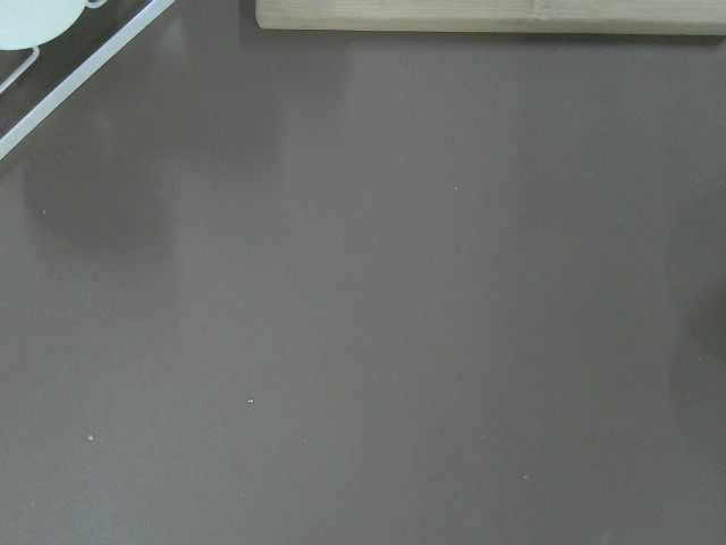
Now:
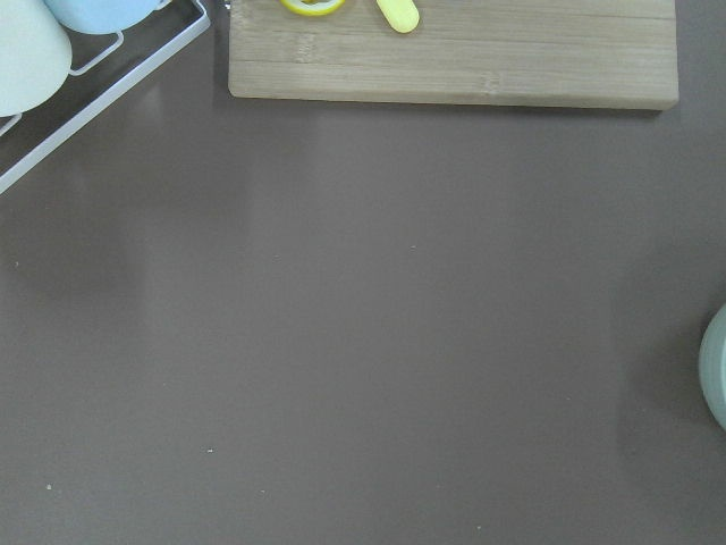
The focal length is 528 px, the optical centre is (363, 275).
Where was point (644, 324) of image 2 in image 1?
[699, 267]
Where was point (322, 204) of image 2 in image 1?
[359, 145]
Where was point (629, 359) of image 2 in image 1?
[682, 304]
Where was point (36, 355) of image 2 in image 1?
[69, 306]
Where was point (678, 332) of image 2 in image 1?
out of view
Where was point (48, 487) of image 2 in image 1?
[89, 438]
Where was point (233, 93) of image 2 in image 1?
[260, 24]
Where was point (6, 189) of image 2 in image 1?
[27, 133]
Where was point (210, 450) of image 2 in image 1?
[250, 400]
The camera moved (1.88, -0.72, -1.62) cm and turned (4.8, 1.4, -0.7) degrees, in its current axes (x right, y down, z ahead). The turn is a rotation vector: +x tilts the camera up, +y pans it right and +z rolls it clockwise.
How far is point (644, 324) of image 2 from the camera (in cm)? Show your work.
Match in image 1: (699, 267)
Lens distortion: small
With the camera's turn undone = (699, 267) rotated by (-4.8, -1.4, 0.7) degrees = (682, 315)
Parallax in x = 682 − 644 = 38 px
Pixels from centre = 682 − 363 = 319 px
Depth = (focal length × move right − pixels from centre × move ahead) / parallax = (528 × 1.88 − 319 × (-1.62)) / 38 = (992.64 − (-516.78)) / 38 = 1509.42 / 38 = 39.7 cm
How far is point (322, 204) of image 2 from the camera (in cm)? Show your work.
Match in image 1: (359, 145)
Lens distortion: small
With the camera's turn undone = (359, 145) rotated by (-4.8, -1.4, 0.7) degrees = (348, 191)
Parallax in x = 348 − 322 = 26 px
Pixels from centre = 348 − 363 = -15 px
Depth = (focal length × move right − pixels from centre × move ahead) / parallax = (528 × 1.88 − (-15) × (-1.62)) / 26 = (992.64 − 24.3) / 26 = 968.34 / 26 = 37.2 cm
